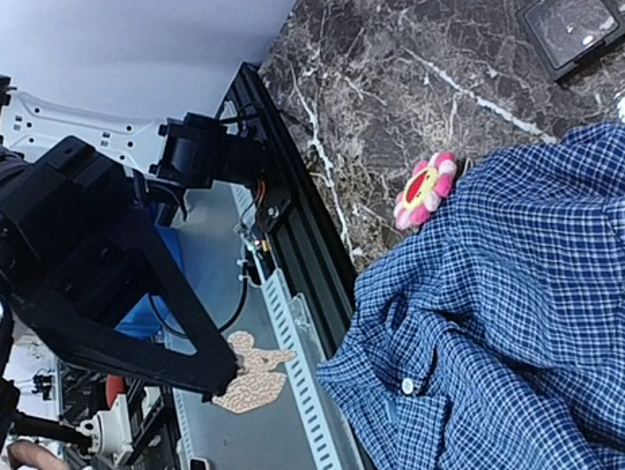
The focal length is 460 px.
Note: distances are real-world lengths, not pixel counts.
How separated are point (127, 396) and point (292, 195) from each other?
29.60 inches

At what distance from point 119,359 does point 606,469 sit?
0.732ft

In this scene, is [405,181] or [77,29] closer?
[405,181]

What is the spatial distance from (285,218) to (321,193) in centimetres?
7.0

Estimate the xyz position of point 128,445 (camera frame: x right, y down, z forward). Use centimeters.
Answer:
(-42.3, 48.8, 93.9)

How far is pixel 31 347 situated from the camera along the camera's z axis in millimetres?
2860

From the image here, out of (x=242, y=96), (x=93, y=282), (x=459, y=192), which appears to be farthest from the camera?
(x=242, y=96)

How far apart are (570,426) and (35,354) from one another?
359.9cm

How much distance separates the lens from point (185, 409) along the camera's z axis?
29.10 inches

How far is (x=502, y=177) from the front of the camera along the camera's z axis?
24.3 cm

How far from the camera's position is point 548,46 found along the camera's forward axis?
282 millimetres

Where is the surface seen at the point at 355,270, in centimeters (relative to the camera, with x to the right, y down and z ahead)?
(4.1, 3.4, 43.9)

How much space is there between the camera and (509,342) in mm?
259

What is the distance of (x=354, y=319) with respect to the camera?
1.328ft

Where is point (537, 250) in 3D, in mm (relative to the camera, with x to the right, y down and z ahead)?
(109, 6, 206)

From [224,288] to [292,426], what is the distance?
246 millimetres

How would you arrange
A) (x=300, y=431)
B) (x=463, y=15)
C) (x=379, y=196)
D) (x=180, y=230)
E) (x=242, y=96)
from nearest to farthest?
(x=463, y=15), (x=379, y=196), (x=300, y=431), (x=242, y=96), (x=180, y=230)

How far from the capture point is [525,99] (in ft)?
1.005

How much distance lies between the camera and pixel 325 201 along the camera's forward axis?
1.624 feet

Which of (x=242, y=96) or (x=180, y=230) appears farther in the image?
(x=180, y=230)

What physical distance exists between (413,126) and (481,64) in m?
0.086

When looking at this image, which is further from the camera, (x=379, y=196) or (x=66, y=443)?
(x=66, y=443)

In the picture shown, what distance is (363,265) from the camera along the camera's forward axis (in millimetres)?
431
